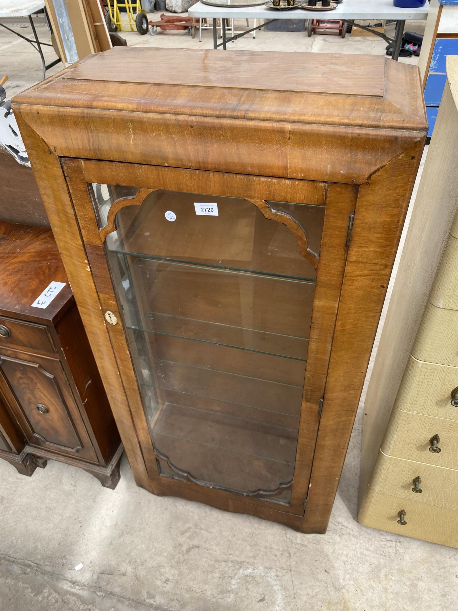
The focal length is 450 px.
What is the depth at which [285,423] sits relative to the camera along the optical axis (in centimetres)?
113

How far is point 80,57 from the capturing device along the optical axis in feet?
12.3

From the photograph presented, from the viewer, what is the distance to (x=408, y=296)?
1.01 meters

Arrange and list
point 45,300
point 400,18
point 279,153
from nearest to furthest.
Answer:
point 279,153 < point 45,300 < point 400,18

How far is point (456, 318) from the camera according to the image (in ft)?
2.51

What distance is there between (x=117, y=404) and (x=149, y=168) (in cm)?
67

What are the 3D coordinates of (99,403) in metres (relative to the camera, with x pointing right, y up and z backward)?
(-0.37, -0.28, -1.29)

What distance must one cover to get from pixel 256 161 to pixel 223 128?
0.21 feet

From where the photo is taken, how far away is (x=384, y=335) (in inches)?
53.5

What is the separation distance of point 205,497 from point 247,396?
0.39m

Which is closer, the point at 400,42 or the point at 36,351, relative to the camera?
the point at 36,351

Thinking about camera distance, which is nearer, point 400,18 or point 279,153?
point 279,153

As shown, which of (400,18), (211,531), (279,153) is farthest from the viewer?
(400,18)

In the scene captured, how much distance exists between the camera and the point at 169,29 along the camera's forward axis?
565cm

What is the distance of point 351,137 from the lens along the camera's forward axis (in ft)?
1.86

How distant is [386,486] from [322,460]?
9.2 inches

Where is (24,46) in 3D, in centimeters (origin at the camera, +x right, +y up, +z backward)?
(-260, 328, -569)

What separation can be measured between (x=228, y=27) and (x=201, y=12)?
2.91m

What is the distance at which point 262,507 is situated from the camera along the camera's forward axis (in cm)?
128

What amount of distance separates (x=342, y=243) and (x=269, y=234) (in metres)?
0.18

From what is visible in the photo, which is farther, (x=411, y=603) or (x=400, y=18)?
(x=400, y=18)

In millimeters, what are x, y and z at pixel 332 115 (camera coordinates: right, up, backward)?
(134, 246, -580)

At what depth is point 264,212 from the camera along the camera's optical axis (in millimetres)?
679
